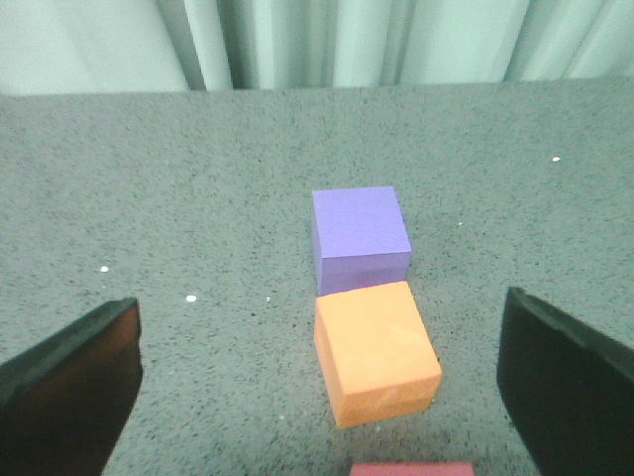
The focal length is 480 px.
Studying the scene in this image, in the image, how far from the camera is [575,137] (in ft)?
1.600

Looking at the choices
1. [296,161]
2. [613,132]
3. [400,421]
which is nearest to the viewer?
[400,421]

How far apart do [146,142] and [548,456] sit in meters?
0.453

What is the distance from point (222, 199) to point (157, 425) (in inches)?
7.47

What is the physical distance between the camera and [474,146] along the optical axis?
47.5cm

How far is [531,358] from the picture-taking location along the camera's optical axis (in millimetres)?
85

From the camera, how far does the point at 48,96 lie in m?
0.510

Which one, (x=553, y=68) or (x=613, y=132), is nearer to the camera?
(x=613, y=132)

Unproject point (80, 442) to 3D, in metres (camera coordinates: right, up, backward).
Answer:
(-0.036, -0.035, -0.075)

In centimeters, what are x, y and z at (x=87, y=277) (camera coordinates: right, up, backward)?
(-17.4, -4.6, -37.0)

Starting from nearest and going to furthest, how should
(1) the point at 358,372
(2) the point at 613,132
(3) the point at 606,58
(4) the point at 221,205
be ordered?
(1) the point at 358,372
(4) the point at 221,205
(2) the point at 613,132
(3) the point at 606,58

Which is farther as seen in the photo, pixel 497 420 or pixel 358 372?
pixel 497 420

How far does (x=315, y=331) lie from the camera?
0.324m

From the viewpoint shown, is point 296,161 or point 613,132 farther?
point 613,132

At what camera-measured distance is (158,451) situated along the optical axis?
0.292 m

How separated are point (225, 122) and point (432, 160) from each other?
208mm

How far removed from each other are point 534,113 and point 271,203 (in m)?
0.296

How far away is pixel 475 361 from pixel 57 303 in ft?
0.979

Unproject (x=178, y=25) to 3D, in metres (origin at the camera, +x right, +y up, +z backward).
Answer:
(-0.139, 0.191, -0.491)

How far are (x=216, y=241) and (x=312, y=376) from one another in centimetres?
13.7

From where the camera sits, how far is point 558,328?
0.079 meters

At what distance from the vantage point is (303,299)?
0.362 meters

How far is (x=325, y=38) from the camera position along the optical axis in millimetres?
539
